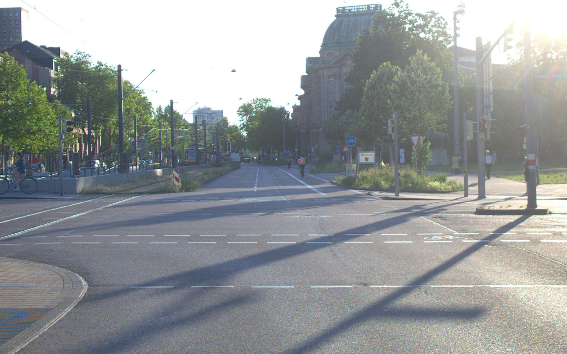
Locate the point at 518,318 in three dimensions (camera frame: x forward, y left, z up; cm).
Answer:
(984, -230, -140)

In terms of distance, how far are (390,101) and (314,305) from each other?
2327 inches

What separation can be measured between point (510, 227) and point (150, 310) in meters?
13.2

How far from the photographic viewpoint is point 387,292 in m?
11.6

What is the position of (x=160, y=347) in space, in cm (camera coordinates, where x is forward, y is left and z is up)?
(825, 99, -141)

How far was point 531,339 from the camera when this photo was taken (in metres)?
8.61

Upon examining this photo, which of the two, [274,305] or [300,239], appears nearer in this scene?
[274,305]

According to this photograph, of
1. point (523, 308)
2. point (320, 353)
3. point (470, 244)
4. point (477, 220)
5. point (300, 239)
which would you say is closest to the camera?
point (320, 353)

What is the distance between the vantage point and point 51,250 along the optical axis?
17040 millimetres

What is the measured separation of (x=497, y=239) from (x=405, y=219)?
6.17 m

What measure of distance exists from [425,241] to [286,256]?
366cm

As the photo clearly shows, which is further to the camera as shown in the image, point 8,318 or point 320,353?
point 8,318

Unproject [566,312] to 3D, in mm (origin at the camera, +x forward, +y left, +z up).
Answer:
(10130, -2853, -1388)

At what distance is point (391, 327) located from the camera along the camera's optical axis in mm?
9151

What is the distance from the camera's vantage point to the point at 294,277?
1301 cm

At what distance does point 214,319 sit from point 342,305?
1612 mm

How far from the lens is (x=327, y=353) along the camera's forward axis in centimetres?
800

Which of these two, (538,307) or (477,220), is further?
(477,220)

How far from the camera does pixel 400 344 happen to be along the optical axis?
332 inches

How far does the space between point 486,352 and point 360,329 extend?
143cm

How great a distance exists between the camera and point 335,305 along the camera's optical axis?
34.8 feet

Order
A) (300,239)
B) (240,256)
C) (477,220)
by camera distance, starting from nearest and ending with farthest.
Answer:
(240,256) < (300,239) < (477,220)

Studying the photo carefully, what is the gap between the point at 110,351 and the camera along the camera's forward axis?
8.08 metres
